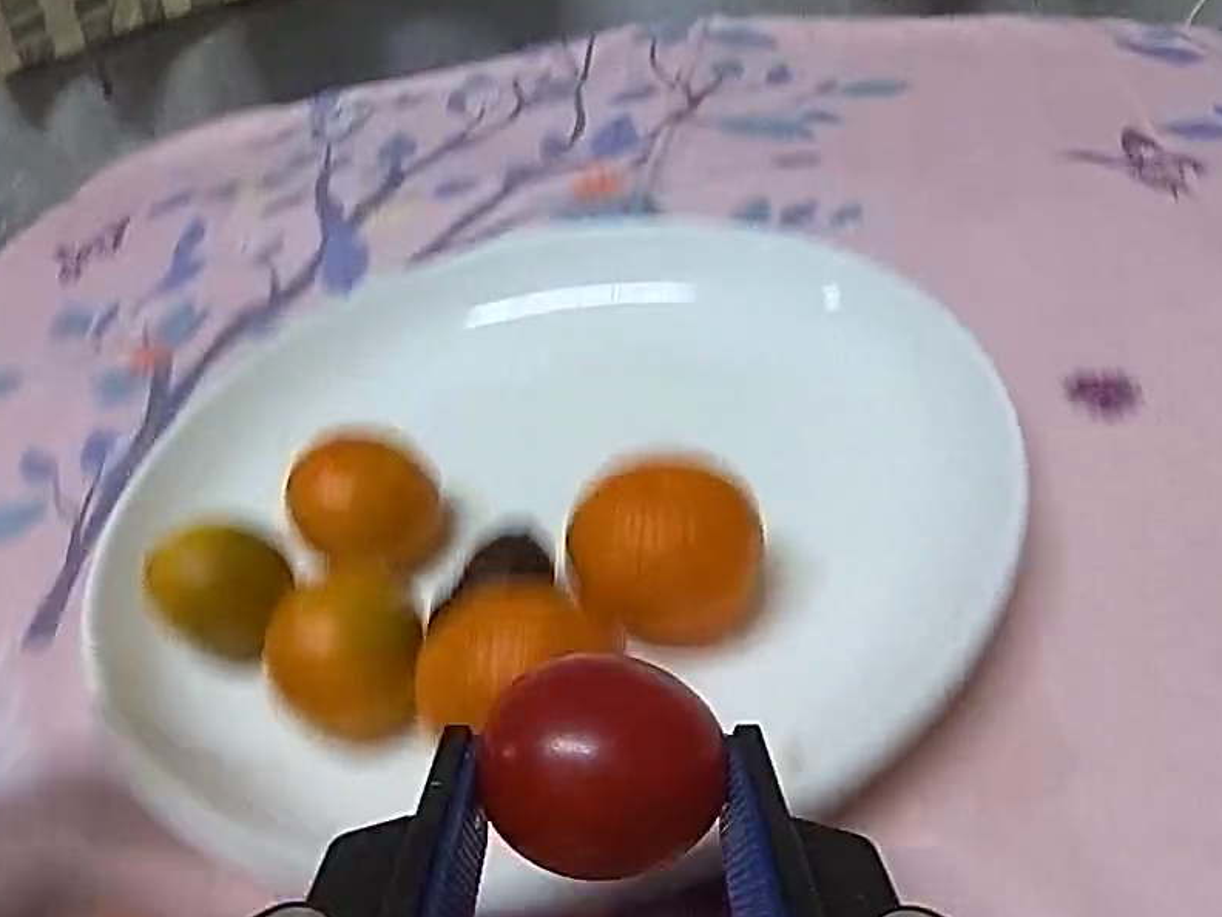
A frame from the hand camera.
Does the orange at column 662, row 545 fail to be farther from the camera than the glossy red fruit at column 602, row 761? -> no
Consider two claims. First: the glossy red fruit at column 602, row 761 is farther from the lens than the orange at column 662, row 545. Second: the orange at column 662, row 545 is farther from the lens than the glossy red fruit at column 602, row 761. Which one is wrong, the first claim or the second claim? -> the first claim
